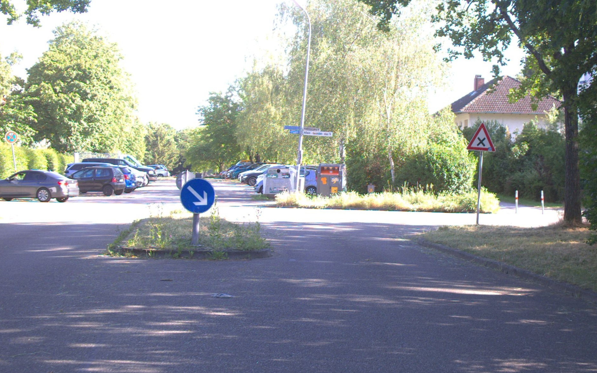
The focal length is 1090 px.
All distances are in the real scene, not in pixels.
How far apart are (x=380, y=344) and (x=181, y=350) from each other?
1.83 metres

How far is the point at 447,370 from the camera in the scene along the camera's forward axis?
339 inches

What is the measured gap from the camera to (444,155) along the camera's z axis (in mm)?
50438

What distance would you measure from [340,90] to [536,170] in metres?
11.7

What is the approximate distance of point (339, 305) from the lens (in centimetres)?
1225

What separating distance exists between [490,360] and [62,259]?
33.3 ft

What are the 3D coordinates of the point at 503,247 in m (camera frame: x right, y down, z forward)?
(3.92, 1.16, 20.92)

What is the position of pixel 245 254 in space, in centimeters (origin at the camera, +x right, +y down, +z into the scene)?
(-87, 111, 1787)

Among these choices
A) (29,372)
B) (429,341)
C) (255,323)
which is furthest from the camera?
(255,323)

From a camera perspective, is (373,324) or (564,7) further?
(564,7)

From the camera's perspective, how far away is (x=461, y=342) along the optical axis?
1001 centimetres

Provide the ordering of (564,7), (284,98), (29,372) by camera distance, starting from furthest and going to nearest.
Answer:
(284,98) → (564,7) → (29,372)

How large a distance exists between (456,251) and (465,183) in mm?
29389

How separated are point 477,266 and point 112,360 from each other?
10.9 meters

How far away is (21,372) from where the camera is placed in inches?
319

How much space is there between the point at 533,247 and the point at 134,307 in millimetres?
10527

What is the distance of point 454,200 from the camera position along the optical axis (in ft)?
152

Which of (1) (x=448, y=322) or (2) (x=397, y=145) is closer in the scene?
(1) (x=448, y=322)

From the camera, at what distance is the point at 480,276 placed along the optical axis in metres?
16.7

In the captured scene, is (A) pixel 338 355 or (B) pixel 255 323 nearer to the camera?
(A) pixel 338 355

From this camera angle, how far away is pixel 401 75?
50.8 m

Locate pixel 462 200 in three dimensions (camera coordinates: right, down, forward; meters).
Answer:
(6.91, 0.59, 45.87)

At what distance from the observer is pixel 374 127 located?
5247 cm
